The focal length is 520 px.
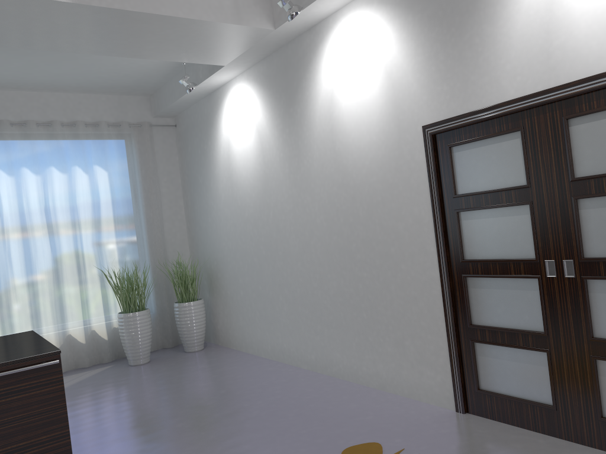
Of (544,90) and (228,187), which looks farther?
(228,187)

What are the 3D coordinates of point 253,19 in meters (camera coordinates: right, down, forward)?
(-0.42, -1.78, 4.51)

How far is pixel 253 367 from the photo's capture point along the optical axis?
18.4ft

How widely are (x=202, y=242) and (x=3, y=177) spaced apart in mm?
2492

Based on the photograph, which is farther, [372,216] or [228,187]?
[228,187]

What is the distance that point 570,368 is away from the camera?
305 centimetres

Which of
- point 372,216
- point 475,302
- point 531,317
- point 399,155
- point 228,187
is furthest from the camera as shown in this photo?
point 228,187

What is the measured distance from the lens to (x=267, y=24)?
15.1 ft

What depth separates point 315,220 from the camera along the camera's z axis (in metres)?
4.93

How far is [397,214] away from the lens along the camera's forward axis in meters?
4.05

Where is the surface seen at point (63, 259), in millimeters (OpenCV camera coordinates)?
(-2992, 410, 6544)

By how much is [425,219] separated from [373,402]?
151 centimetres

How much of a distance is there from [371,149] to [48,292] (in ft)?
14.7

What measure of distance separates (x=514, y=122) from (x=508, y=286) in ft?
3.39

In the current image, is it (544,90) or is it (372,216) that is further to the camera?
(372,216)

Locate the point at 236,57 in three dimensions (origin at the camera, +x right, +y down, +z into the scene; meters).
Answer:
(-0.67, -1.69, 5.24)

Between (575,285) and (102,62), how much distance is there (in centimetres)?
517

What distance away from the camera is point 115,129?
7.01 metres

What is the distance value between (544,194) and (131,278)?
4.95m

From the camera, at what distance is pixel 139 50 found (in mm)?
4740

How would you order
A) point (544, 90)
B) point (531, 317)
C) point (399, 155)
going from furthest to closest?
point (399, 155) > point (531, 317) > point (544, 90)

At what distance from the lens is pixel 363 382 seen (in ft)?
15.1

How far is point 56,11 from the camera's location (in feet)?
12.4
